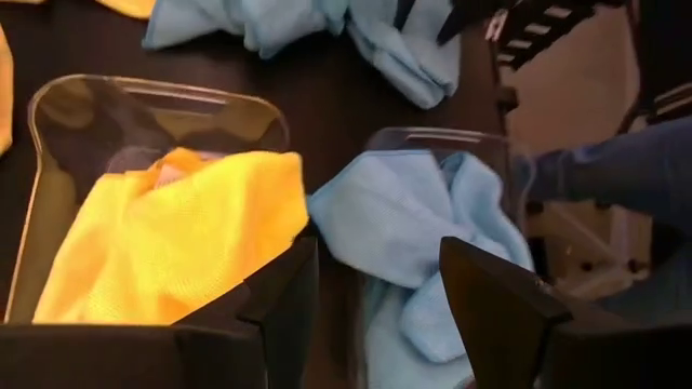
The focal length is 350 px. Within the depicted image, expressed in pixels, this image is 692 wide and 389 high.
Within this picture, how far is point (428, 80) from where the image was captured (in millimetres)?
397

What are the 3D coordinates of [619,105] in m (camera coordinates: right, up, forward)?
(1.385, 0.475, 1.776)

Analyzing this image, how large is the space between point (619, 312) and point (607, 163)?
37.9 centimetres

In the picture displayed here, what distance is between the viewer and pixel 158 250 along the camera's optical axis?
0.216 metres

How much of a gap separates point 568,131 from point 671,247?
813 millimetres

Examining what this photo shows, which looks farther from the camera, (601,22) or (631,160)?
(601,22)

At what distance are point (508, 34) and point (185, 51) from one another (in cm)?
55.3

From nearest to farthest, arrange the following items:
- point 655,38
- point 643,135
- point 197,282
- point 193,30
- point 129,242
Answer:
point 197,282
point 129,242
point 193,30
point 643,135
point 655,38

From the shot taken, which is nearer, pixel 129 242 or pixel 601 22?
pixel 129 242

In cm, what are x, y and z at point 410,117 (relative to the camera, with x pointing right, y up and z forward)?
(7.6, 9.9, 43.1)

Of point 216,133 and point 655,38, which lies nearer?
point 216,133

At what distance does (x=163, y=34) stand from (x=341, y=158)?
0.220 m

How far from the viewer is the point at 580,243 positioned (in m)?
1.442

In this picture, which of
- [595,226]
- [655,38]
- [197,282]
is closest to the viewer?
[197,282]

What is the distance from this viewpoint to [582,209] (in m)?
1.514

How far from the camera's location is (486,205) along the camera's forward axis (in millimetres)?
310

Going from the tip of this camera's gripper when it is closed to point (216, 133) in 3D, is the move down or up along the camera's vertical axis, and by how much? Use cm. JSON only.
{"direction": "up", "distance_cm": 7.8}

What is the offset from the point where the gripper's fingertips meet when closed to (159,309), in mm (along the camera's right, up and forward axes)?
(-118, -45, 89)

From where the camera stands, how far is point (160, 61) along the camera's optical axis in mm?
362

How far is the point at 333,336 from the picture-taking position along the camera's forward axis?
1.154ft

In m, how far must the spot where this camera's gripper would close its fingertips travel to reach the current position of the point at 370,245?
0.163

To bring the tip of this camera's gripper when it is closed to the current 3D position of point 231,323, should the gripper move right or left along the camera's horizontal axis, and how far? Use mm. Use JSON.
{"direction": "left", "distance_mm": 30}

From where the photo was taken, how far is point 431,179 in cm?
30.4

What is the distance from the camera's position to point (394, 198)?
0.885 feet

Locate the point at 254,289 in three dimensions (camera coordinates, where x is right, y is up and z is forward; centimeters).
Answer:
(-1.9, -1.9, 7.2)

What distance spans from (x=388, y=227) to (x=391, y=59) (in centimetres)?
21.5

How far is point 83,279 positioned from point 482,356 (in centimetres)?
27.8
